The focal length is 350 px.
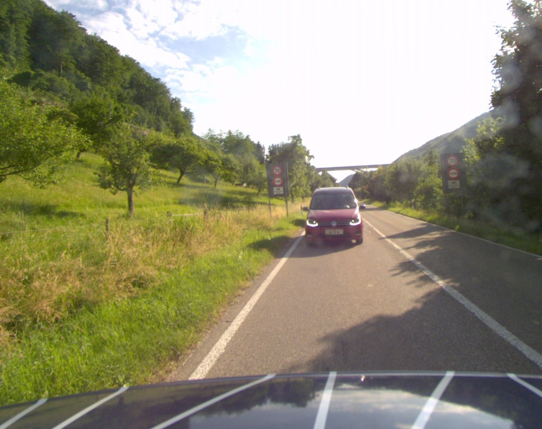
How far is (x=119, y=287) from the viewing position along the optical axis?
5970mm

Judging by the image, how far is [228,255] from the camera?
9.56 metres

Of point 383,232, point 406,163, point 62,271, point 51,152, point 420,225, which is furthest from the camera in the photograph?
point 406,163

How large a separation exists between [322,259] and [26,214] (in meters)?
14.6

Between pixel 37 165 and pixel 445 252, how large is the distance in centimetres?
1107

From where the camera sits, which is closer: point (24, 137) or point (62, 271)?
point (62, 271)

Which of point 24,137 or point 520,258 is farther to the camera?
point 24,137

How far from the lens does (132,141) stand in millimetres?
20639

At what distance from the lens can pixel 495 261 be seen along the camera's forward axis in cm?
728

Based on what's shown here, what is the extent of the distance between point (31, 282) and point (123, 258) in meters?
1.89

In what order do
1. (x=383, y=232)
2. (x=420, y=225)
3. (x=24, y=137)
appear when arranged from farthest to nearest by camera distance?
(x=420, y=225) > (x=383, y=232) > (x=24, y=137)

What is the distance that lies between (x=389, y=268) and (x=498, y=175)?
234 inches

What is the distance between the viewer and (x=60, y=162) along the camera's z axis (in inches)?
436

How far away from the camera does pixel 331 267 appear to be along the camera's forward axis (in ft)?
25.6

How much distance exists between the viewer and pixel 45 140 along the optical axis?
32.5 ft

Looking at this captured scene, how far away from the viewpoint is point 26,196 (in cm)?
2112

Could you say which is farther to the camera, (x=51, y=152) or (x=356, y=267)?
(x=51, y=152)

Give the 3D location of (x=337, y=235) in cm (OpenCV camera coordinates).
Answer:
(202, 61, 994)

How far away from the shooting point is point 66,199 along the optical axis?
21643 mm

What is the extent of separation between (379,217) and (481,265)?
1552cm

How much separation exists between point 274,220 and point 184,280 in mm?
9856

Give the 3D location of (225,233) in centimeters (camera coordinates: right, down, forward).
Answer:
(-124, 57, 1109)

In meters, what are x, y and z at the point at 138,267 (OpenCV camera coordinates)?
(-2.43, 1.01, 7.40)
